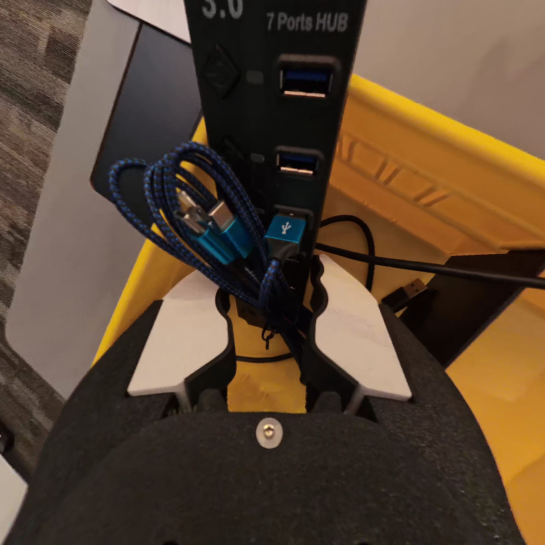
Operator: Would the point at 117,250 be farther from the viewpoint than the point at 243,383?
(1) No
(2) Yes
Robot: (2) Yes
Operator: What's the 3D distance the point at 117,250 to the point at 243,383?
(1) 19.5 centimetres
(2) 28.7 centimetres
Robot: (1) 19.5 centimetres
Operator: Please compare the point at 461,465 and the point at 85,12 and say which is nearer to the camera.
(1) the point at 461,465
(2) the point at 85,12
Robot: (1) the point at 461,465
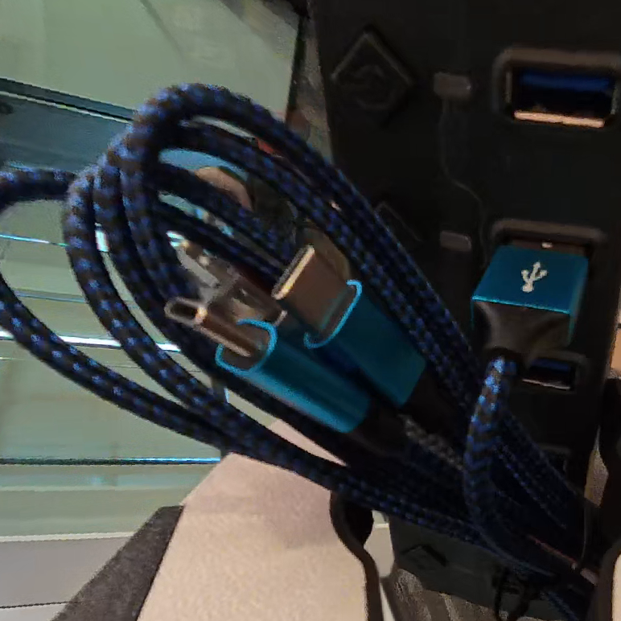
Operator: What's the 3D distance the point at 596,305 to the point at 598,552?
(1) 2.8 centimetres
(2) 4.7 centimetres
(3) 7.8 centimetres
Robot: (2) 4.7 centimetres
